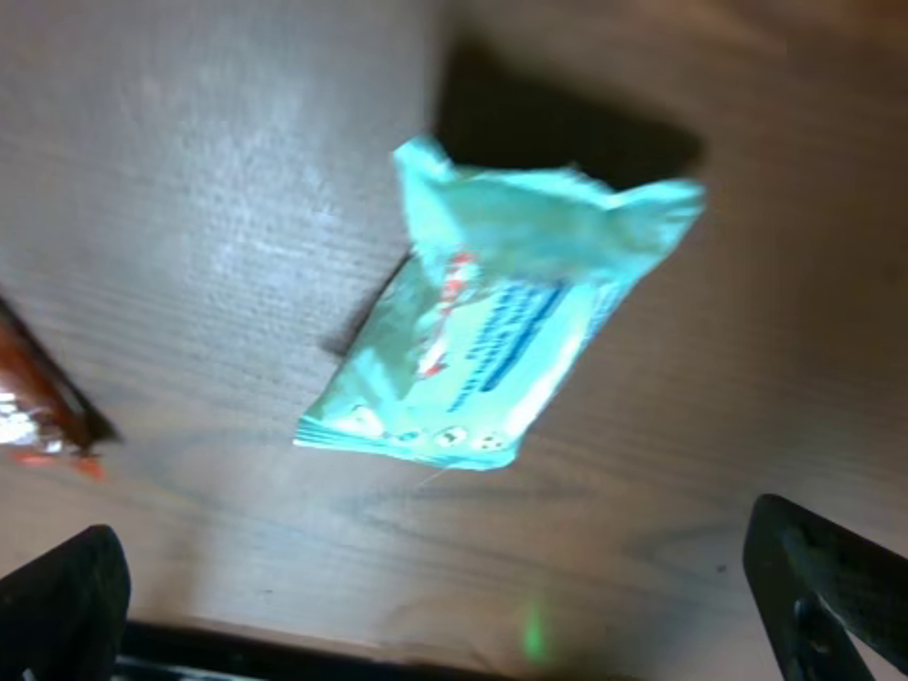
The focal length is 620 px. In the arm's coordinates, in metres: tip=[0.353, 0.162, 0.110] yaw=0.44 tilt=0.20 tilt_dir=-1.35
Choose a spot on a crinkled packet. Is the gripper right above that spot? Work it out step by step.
Crinkled packet: at (540, 244)
Going straight down, the gripper lands at: (434, 284)
Offset right in the picture ~ 0.027 m
Offset up in the picture ~ 0.011 m
Picture right, in the arm's axes = (cos(yaw), sin(yaw)) = (cos(0.44), sin(0.44)) = (0.905, 0.426)
Picture up, in the arm's axes = (-sin(yaw), cos(yaw)) = (-0.426, 0.905)
Move = offset right * picture right + offset up * picture up = 0.027 * (0.905, 0.426) + 0.011 * (-0.426, 0.905) = (0.020, 0.021) m
Goal = tip + move = (0.353, 0.162) + (0.020, 0.021) = (0.373, 0.183) m
Distance to move = sqrt(0.020**2 + 0.021**2) = 0.029 m
Lined up (within 0.02 m)? 0.029 >= 0.02, so no
